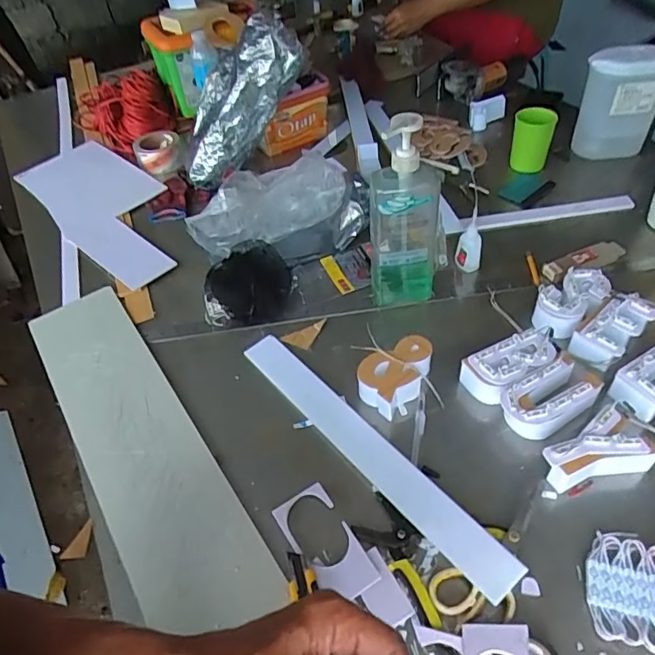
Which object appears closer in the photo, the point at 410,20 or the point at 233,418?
the point at 233,418

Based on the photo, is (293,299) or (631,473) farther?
(293,299)

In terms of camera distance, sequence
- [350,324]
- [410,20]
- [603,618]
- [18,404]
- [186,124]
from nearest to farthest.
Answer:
[603,618], [350,324], [186,124], [410,20], [18,404]

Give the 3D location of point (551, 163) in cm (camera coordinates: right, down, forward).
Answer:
(47.9, -35.0, 112.3)

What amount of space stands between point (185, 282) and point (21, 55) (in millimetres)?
1491

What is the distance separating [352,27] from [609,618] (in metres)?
1.523

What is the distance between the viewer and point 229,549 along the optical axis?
560 mm

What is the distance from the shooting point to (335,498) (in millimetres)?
607

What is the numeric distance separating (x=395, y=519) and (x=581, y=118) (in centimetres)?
88.3

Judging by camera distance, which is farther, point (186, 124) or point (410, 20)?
point (410, 20)

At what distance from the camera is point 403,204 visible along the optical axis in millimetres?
686

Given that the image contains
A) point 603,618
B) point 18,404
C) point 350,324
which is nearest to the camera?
point 603,618

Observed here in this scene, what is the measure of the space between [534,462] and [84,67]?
1481 mm

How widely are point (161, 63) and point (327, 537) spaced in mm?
1195

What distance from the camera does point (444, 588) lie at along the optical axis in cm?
53.8

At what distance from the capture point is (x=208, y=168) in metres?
1.027

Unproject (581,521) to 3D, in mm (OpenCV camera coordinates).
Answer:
(303, 231, 626)

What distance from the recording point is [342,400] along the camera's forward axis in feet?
2.292

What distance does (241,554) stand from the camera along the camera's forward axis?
55.8 centimetres

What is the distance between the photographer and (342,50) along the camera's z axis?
1542mm

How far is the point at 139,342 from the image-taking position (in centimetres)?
79.4

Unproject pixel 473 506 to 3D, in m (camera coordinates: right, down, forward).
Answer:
(0.163, 0.199, 0.583)

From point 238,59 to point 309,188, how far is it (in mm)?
296
